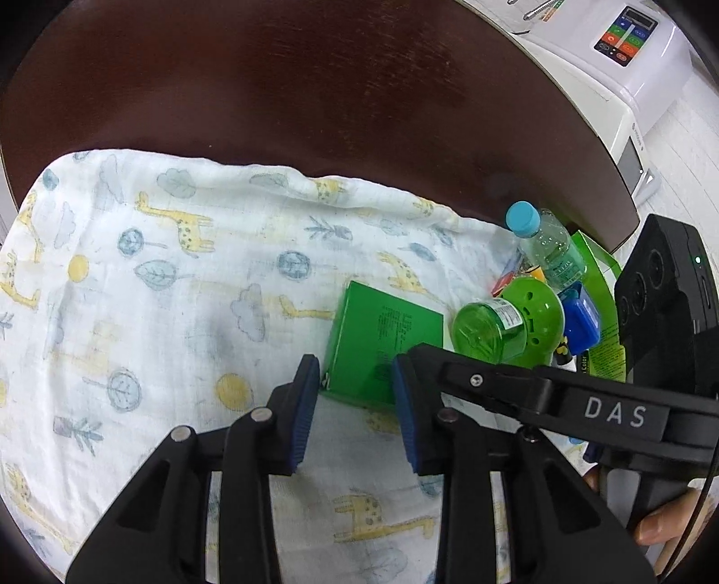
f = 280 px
The box located at (381, 345) closer than 200 millimeters to the lens?
[a] No
[b] Yes
b
Give the depth of the giraffe cloth located at (179, 278) relative to the camera.
[a] 63 millimeters
[b] 120 millimeters
b
For the spot at pixel (288, 341) and the spot at pixel (408, 437), whose distance to the camera is larger?
[a] the spot at pixel (288, 341)
[b] the spot at pixel (408, 437)
a
Is it more than 100 millimeters from the camera to the spot at pixel (566, 256)?
[a] No
[b] Yes
b
How far off is the spot at pixel (554, 218) from whoever took this picture?
[a] 209 millimeters
[b] 363 millimeters
a
